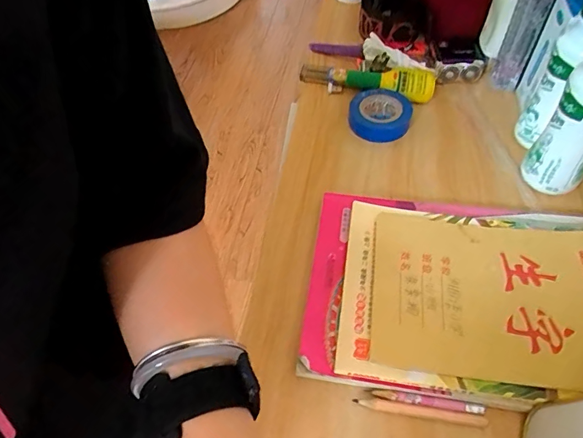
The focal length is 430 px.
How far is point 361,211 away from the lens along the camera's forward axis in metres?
0.385

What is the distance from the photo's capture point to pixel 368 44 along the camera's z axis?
51.1 cm

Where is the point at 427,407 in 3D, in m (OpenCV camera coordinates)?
(0.095, 0.132, 0.303)

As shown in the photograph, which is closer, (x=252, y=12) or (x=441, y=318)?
(x=441, y=318)

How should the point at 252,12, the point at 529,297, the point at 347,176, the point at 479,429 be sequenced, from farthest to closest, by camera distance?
the point at 252,12
the point at 347,176
the point at 529,297
the point at 479,429

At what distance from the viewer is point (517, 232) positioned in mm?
367

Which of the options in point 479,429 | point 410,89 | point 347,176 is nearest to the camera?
point 479,429

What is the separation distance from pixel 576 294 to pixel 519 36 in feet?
0.967

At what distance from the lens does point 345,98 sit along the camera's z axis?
0.503 m

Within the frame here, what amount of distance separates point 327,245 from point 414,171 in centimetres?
13.8

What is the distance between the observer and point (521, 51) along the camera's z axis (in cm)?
51.1

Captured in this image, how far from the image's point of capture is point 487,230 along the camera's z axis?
0.371 meters

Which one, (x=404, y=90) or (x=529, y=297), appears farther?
(x=404, y=90)

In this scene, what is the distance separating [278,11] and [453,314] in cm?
226.5

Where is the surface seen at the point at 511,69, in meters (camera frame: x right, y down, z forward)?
(0.264, -0.179, 0.518)

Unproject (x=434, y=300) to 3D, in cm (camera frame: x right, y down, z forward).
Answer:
(11.0, 6.3, 33.1)

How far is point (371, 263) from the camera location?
0.353 m

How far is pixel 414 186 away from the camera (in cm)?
43.0

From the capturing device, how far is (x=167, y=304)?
0.752 ft

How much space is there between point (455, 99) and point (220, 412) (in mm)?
459

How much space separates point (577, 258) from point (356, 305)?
0.183 metres

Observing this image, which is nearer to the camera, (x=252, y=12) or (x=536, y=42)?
(x=536, y=42)

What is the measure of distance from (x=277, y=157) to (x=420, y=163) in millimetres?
1320
